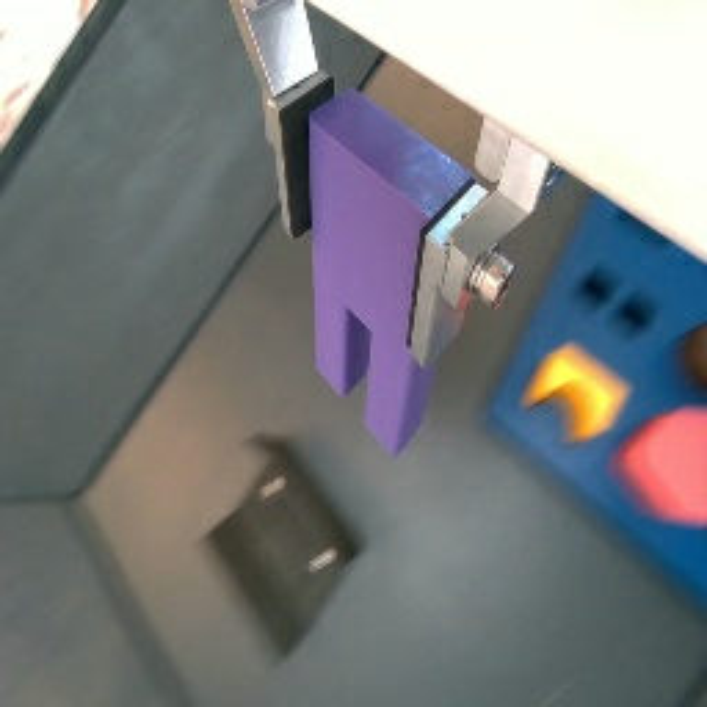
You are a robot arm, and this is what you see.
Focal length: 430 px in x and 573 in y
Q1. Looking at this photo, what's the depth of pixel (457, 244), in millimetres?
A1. Looks like 104 millimetres.

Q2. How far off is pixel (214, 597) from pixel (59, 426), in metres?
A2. Close to 0.229 metres.

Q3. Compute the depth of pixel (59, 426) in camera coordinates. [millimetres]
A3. 483 millimetres.

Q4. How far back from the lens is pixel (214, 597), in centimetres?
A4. Pixel (214, 597) sits about 45.5 centimetres away.

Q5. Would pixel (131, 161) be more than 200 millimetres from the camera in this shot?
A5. yes

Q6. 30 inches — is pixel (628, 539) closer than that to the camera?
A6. yes

